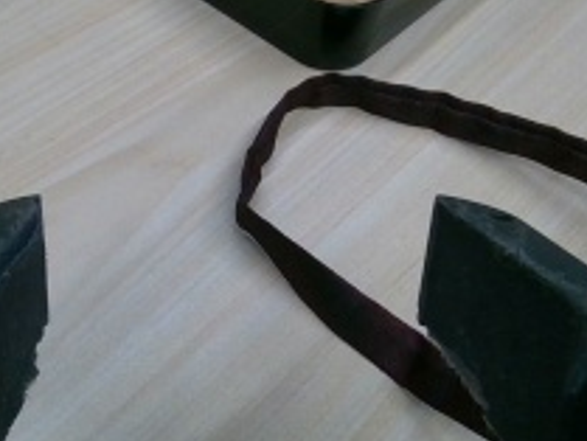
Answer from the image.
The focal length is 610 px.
Q: Which sits in front relative to the camera, pixel (x=35, y=296) or pixel (x=338, y=405)?
A: In this photo, of pixel (x=35, y=296) and pixel (x=338, y=405), the one closer to the camera is pixel (x=35, y=296).
Q: Which sits in front relative to the camera, pixel (x=330, y=425) or pixel (x=383, y=108)?
A: In this photo, of pixel (x=330, y=425) and pixel (x=383, y=108), the one closer to the camera is pixel (x=330, y=425).
Q: Which sits in front relative to the camera, pixel (x=276, y=417) or pixel (x=563, y=285)?
A: In this photo, of pixel (x=276, y=417) and pixel (x=563, y=285), the one closer to the camera is pixel (x=563, y=285).
Q: What's the distance from my viewpoint to pixel (x=551, y=436)? Round it.
A: The estimated depth of pixel (x=551, y=436) from the camera is 8 centimetres.
Q: Calculate the distance from pixel (x=383, y=108) to pixel (x=551, y=436). Round it.
A: The straight-line distance between pixel (x=383, y=108) and pixel (x=551, y=436) is 16 centimetres.
